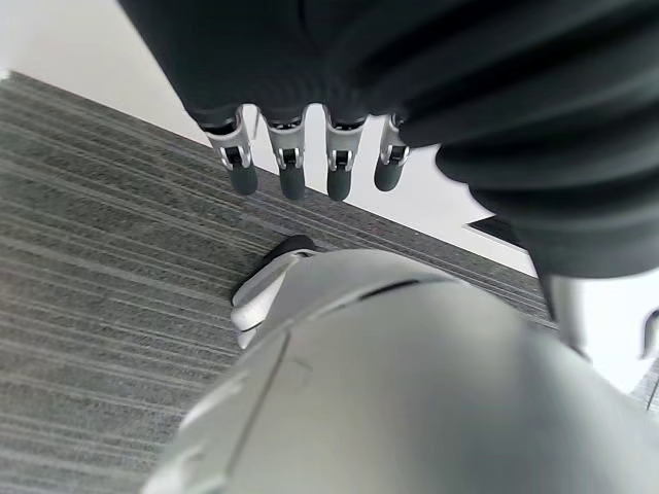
Operator: I need the depth offset of the surface at <141, 101> relative to the surface at <554, 236>, please.
[A] 46.8 cm
[B] 29.8 cm
Robot: A
Operator: Compute the depth of the surface at <62, 479> in camera coordinates.
[A] 52.8 cm
[B] 25.5 cm
Robot: A
Operator: How far away does the surface at <105, 234> sit from the point where this was shot?
[A] 114.4 cm
[B] 55.0 cm
Robot: B
Operator: Determine whether the surface at <317, 260> is located at a distance greater than 10 cm from the camera.
[A] Yes
[B] No
Robot: A
Operator: If I'm looking through this camera, how far away is the surface at <101, 376>?
[A] 80.8 cm
[B] 54.7 cm
[C] 119.2 cm
[D] 175.9 cm
Robot: B
Operator: What is the depth value of the surface at <79, 162>?
[A] 33.9 cm
[B] 54.2 cm
Robot: B
Operator: Measure how far the surface at <79, 162> and the surface at <141, 101> are from each other.
[A] 113.0 cm
[B] 29.0 cm
[C] 57.2 cm
[D] 14.7 cm
Robot: D
